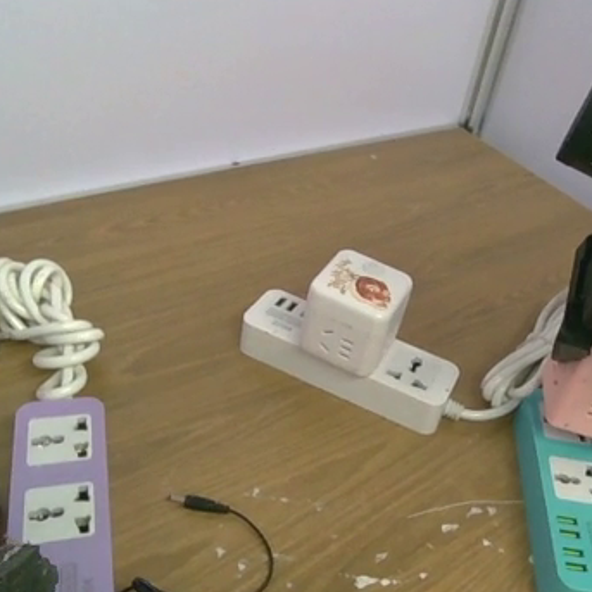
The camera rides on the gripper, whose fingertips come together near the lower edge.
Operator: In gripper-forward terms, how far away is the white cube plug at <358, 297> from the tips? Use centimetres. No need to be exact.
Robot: 33
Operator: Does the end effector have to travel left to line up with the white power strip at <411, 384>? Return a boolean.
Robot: False
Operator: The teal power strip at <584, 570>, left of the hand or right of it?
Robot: right
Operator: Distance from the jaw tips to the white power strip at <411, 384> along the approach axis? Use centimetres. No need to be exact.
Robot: 34
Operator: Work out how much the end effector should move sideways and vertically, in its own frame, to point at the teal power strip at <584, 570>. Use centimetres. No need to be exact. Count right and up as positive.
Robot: 12, -21
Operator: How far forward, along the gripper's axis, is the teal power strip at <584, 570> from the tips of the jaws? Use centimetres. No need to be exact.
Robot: 22
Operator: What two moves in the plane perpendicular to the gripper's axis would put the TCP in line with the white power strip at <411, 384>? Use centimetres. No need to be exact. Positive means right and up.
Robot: 3, -16
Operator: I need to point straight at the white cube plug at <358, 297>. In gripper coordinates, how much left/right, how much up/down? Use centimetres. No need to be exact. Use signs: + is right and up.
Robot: -1, -9
